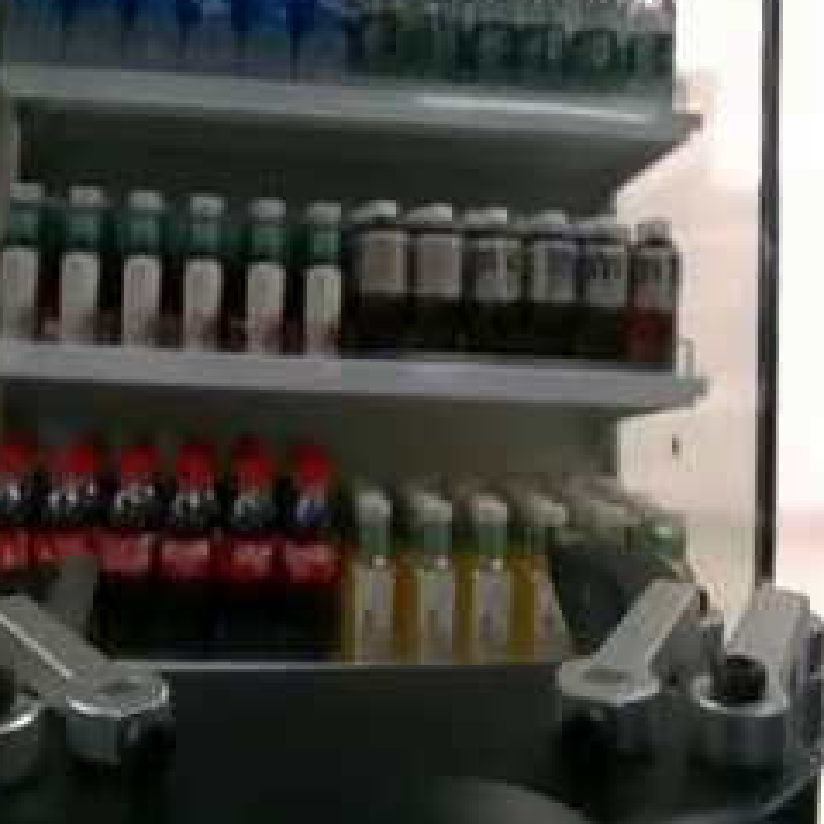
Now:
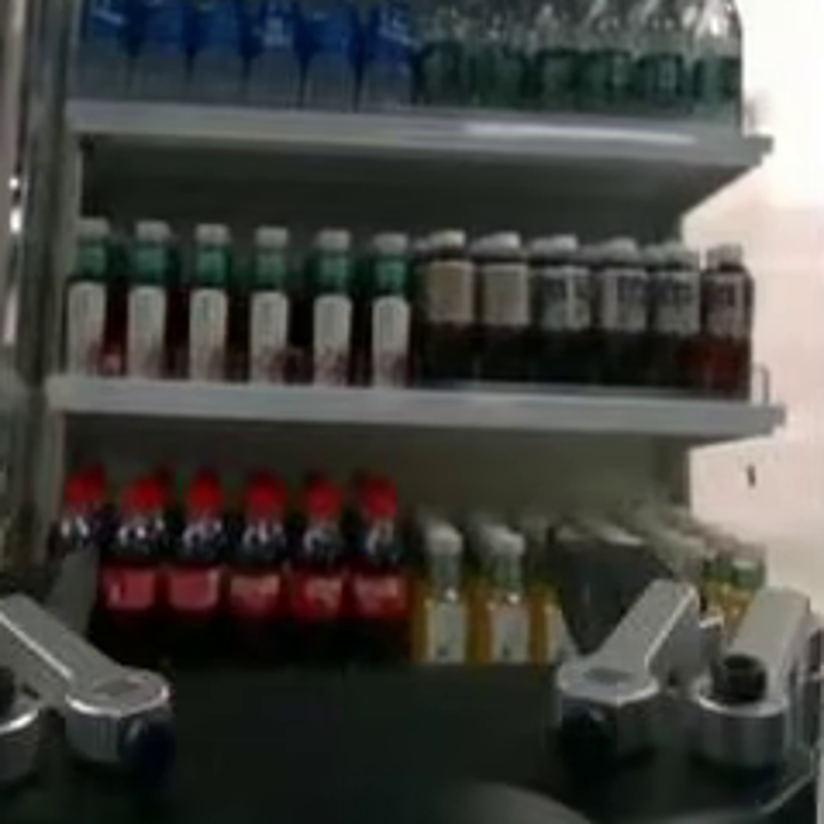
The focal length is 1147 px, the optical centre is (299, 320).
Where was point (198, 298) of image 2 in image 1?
[131, 265]
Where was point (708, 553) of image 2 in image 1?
[631, 520]
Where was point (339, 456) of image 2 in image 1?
[270, 423]
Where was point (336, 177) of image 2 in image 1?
[271, 146]
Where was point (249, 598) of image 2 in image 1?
[180, 562]
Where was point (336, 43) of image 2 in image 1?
[274, 12]
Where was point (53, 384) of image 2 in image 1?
out of view
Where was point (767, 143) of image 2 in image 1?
[696, 119]
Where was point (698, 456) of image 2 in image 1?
[625, 427]
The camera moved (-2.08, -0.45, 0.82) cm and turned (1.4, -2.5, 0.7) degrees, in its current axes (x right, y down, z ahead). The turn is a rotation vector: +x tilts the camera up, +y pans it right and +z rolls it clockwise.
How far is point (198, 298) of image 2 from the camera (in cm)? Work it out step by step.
Same point in image 1: (131, 265)
Lens distortion: small
Without the rotation = (131, 265) rotated by (-1.4, 2.5, -0.7) degrees = (181, 295)
Shift in x = 181 - 198 = -17 px
Pixels from centre = 181 - 299 = -118 px
Depth = (focal length * move right - pixels from centre * move ahead) / shift = (1147 * (-2.08) - (-118) * 0.82) / (-17) = (-2385.76 - (-96.76)) / (-17) = -2289 / (-17) = 134.6 cm
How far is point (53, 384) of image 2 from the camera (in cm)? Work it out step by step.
Same point in image 1: out of view, so can't triangulate
Estimated depth ≈ 130.2 cm
